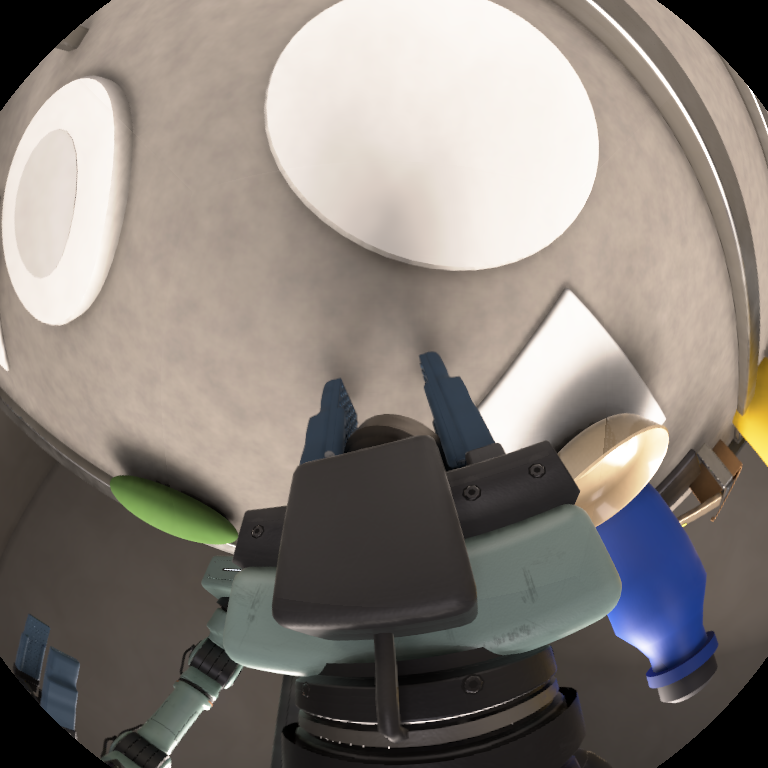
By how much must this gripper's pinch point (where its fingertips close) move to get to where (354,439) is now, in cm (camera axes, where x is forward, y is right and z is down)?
(-5.2, -1.2, 2.0)

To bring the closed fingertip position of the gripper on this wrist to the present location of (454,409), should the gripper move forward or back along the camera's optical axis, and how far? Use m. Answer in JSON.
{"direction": "back", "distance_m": 0.054}

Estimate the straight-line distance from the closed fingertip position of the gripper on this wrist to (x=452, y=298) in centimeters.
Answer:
6.0

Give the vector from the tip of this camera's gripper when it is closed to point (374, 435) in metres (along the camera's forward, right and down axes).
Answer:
(-0.059, -0.005, 0.017)

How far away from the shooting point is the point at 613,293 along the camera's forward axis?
0.464 ft

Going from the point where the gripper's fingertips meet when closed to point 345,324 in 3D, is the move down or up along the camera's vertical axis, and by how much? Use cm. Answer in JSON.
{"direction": "up", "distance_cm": 3.3}

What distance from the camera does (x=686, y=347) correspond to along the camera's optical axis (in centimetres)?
16.9

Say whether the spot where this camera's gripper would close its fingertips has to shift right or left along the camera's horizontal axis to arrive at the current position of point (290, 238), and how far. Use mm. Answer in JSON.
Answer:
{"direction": "left", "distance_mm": 46}

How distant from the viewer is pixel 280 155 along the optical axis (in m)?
0.09

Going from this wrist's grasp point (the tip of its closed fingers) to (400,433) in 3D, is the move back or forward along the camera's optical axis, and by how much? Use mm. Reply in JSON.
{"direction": "back", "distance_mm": 63}

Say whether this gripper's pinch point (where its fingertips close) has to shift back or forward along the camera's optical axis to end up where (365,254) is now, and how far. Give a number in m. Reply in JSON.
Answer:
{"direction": "back", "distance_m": 0.031}

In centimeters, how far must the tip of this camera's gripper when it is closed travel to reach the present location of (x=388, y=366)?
1.2

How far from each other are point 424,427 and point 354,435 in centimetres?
2.7

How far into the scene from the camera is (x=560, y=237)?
0.12m

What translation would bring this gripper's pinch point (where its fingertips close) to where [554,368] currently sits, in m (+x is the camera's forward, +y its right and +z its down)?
(0.006, 0.111, -0.012)

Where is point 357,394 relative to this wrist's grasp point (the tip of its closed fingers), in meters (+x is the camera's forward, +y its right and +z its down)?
(0.013, -0.017, 0.005)

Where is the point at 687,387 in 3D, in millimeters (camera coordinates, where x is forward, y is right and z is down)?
(200, 364, 4)

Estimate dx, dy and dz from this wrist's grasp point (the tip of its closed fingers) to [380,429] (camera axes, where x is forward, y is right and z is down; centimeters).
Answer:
(-6.0, -0.2, 1.5)
